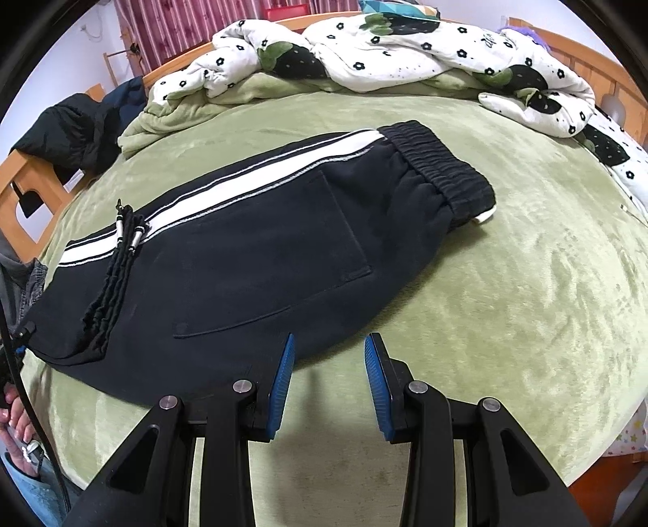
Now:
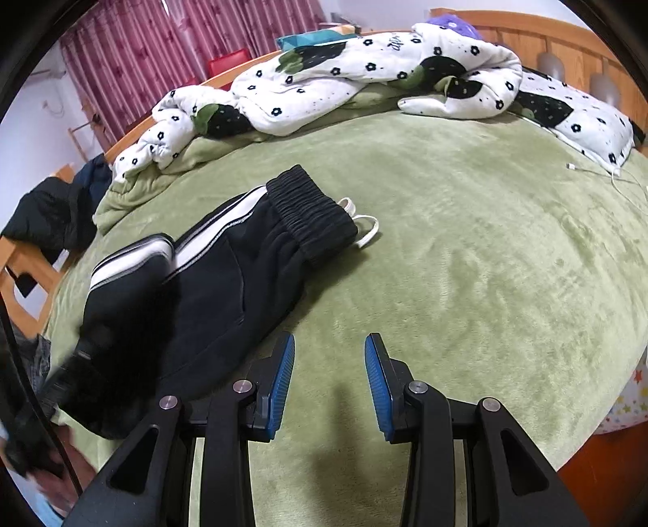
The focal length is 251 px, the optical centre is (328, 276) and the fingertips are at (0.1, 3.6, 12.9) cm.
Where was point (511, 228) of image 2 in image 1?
[588, 246]
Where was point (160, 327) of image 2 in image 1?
[220, 262]
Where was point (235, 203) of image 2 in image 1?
[333, 139]
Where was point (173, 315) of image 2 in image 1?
[239, 249]
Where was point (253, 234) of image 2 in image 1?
[366, 176]
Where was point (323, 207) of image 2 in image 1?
[467, 171]
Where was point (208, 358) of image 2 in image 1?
[313, 311]
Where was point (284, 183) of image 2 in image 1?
[406, 134]
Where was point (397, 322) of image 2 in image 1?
[519, 304]
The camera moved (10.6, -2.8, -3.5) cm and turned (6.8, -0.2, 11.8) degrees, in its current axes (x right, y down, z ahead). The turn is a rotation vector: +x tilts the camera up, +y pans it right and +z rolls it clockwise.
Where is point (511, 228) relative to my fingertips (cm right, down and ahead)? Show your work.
In image 1: (588, 246)
Lens distortion: too large to triangulate
Depth ≈ 21.5 cm
Right of the camera ≈ 19.8 cm
Down from the camera ≈ -5.3 cm
Offset = (right, down, depth) − fingertips = (19.8, -5.3, 21.5) − (0.1, 3.6, 12.9) = (19.7, -8.9, 8.6) cm
Is that point where the fingertips would close? no
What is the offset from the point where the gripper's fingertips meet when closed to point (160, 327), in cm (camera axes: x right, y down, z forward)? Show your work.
In image 1: (220, 262)
Lens distortion: too large to triangulate
Depth ≈ 23.9 cm
Right of the camera ≈ -19.5 cm
Down from the camera ≈ 5.9 cm
Offset = (right, down, depth) − fingertips = (-19.5, 5.9, 23.9) − (0.1, 3.6, 12.9) = (-19.6, 2.3, 11.0) cm
Is that point where the fingertips would close? no
